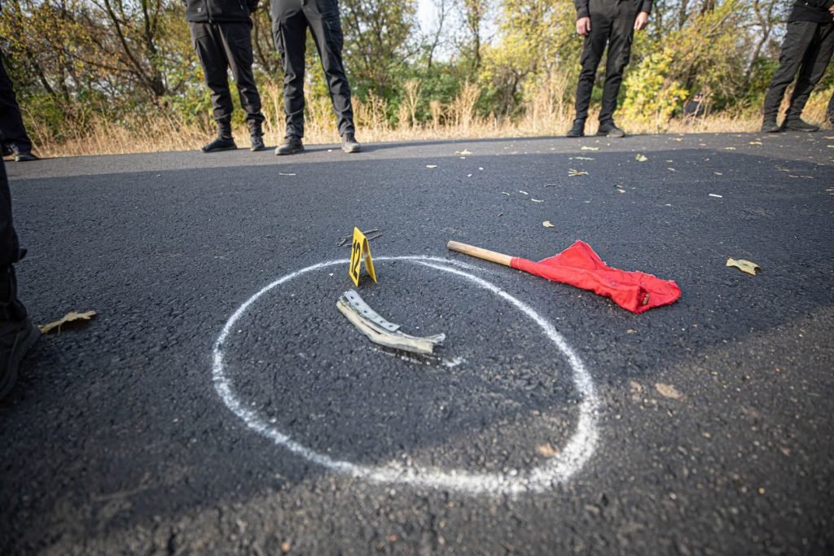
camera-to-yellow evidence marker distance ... 94.6 centimeters
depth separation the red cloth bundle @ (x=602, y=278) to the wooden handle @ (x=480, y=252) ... 16.1 centimeters
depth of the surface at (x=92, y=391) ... 70.3 centimeters
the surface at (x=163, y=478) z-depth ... 58.6 centimeters
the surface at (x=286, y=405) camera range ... 67.7 centimeters
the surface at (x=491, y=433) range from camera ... 63.3 centimeters
